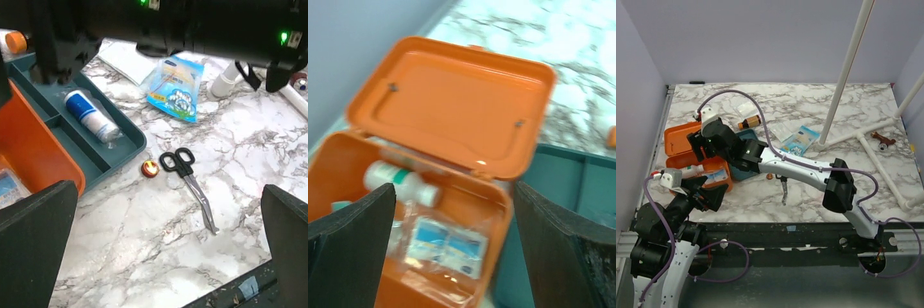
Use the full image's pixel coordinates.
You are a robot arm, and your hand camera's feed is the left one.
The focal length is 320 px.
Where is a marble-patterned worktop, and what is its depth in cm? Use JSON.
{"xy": [258, 157], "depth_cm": 59.7}
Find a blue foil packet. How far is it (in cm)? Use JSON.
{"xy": [177, 87], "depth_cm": 57.9}
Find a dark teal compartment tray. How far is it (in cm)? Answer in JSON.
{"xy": [83, 152], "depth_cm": 44.0}
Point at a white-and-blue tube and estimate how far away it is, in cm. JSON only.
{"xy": [91, 116], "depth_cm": 44.7}
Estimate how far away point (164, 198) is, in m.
0.458
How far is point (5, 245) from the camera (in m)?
0.090
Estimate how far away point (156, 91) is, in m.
0.556
